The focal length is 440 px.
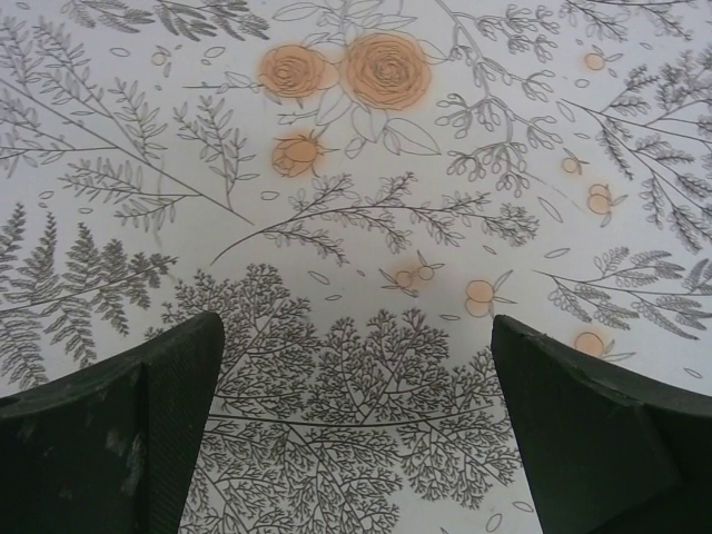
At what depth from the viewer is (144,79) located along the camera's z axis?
0.18 m

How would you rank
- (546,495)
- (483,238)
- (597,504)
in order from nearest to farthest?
(597,504) < (546,495) < (483,238)

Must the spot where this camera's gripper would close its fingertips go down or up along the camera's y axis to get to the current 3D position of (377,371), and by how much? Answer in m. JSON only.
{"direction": "down", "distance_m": 0.020}

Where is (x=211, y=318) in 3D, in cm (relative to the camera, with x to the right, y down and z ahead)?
(-4.5, 1.6, 14.1)

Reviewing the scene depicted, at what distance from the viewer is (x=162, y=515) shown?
105mm

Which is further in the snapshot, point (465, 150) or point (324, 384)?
point (465, 150)

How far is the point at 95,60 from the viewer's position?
0.18 m

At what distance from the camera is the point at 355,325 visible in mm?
167

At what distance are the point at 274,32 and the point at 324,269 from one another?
0.11 m

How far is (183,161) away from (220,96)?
0.109 feet

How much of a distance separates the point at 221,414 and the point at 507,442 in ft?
0.35

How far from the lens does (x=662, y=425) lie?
0.210 feet

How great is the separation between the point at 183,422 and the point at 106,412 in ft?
0.12

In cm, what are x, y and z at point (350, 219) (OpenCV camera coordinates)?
(0.0, -1.9, 17.6)

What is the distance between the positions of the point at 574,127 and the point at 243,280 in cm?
15.7

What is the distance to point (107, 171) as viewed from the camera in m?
0.17

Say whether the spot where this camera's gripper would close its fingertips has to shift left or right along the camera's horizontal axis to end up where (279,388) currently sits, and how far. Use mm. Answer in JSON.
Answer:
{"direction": "left", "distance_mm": 28}

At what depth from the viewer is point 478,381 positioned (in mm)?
166

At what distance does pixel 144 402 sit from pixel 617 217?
189 millimetres

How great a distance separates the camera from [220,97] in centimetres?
18.4

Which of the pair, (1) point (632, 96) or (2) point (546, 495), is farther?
(1) point (632, 96)

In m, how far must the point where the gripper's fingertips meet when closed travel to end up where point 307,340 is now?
0.03

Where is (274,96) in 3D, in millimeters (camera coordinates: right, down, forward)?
(-33, -74, 186)

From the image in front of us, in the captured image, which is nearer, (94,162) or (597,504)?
(597,504)

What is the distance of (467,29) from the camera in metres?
0.20

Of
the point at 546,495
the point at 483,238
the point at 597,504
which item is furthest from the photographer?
the point at 483,238

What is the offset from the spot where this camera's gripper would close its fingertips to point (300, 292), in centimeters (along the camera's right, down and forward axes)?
(-2.1, -0.9, 2.0)
